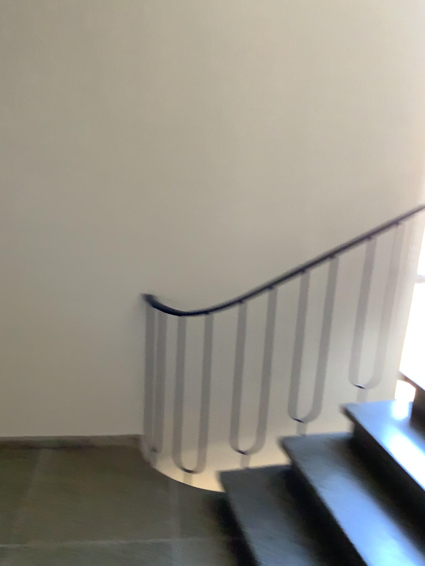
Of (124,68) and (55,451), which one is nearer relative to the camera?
(124,68)

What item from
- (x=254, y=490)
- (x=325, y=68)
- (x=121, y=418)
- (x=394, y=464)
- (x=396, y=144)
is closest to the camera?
(x=394, y=464)

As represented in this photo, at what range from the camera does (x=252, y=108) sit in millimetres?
2326

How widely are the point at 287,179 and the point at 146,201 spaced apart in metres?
0.74

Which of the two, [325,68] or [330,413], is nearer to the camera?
[325,68]

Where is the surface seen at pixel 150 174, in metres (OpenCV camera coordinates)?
(-0.30, -0.51, 2.35)

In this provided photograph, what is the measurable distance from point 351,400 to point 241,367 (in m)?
0.72

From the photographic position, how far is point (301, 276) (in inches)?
101

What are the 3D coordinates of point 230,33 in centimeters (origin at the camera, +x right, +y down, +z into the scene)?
(9, -115, 222)

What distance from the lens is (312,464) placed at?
2.16 meters

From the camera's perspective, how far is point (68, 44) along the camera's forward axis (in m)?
2.15

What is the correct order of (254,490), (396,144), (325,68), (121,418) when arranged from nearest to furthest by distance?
(254,490)
(325,68)
(396,144)
(121,418)

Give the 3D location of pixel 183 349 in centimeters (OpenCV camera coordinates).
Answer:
(-15, 40, 261)

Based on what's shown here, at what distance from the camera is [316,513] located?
6.56 feet

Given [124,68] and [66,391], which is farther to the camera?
[66,391]

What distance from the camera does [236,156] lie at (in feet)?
7.81

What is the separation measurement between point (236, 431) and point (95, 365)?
36.2 inches

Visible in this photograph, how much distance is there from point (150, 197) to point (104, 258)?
399mm

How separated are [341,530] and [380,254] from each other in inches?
56.2

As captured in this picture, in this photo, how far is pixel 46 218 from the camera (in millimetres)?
2334

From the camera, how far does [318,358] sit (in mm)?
2570

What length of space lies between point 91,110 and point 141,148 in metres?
0.29

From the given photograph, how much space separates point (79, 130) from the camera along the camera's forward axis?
2252mm
